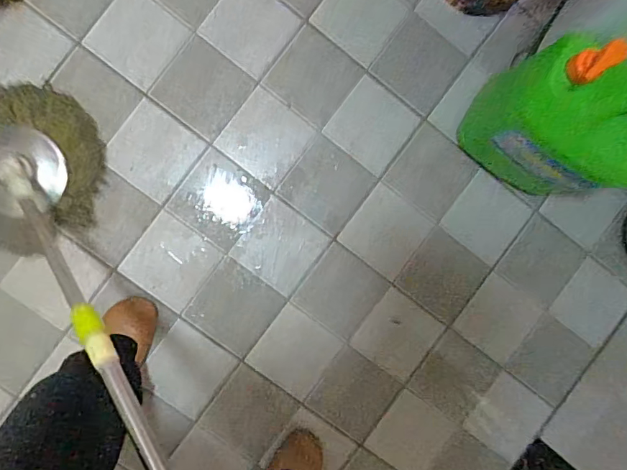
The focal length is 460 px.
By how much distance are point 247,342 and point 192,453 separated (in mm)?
221

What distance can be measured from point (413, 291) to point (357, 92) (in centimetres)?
41.4

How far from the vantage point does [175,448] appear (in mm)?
857

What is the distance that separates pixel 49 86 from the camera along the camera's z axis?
0.84m

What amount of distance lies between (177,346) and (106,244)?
9.16 inches

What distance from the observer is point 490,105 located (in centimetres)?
82.3

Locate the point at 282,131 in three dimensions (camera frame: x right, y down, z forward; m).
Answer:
(-0.060, -0.200, 0.901)

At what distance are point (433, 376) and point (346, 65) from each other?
25.88 inches

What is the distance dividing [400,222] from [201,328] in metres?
0.44

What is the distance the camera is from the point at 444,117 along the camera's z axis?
93.7 centimetres

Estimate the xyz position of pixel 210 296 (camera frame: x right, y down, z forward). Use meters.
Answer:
(-0.197, 0.118, 0.889)

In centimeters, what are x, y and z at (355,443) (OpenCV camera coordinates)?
(8.4, 41.2, 91.6)

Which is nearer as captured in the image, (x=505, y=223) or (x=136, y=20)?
(x=136, y=20)

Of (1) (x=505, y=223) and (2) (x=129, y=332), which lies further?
(1) (x=505, y=223)

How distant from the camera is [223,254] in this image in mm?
893

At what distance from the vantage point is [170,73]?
0.87m

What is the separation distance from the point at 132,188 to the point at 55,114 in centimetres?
18.5

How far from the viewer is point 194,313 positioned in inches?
34.82

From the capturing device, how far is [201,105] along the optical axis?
2.885ft

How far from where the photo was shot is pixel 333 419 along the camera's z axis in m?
0.91
